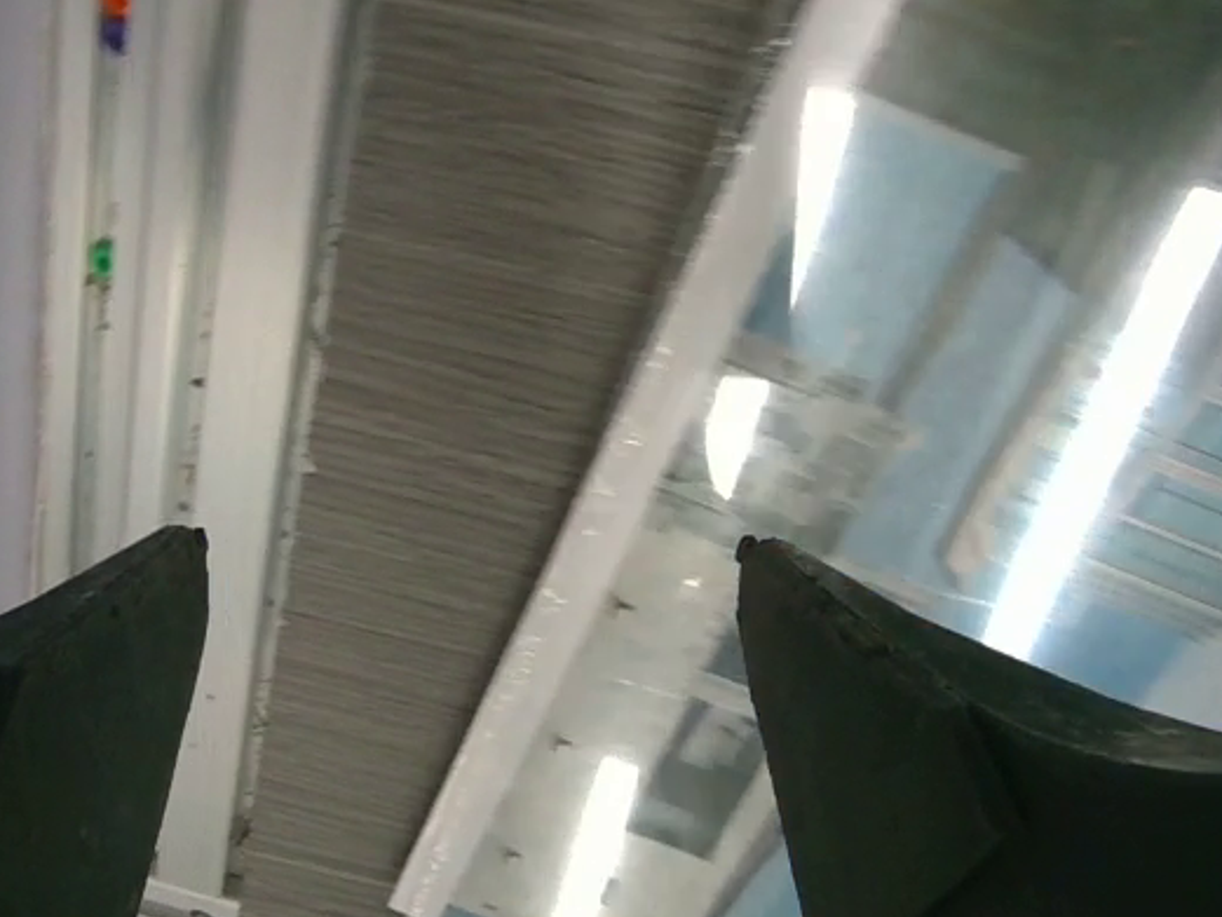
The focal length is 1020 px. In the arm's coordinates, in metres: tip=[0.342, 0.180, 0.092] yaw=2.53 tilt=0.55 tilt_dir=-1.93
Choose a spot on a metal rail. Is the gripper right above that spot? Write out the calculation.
Metal rail: pixel (247, 329)
Where the gripper would land: (528, 397)
Offset right in the image ≈ -0.069 m
Offset up in the image ≈ 0.009 m
Image right, in the arm's axes = (cos(yaw), sin(yaw)) = (cos(2.53), sin(2.53)) = (-0.819, 0.574)
Image up, in the arm's axes = (-sin(yaw), cos(yaw)) = (-0.574, -0.819)
Move = offset right × image right + offset up × image up = -0.069 × (-0.819, 0.574) + 0.009 × (-0.574, -0.819) = (0.051, -0.047) m
New position = tip + move = (0.342, 0.180) + (0.051, -0.047) = (0.393, 0.133) m
Length of the move = √(0.051² + (-0.047)²) = 0.069 m
Lined up (within 0.02 m)? 0.069 ≥ 0.02, so no
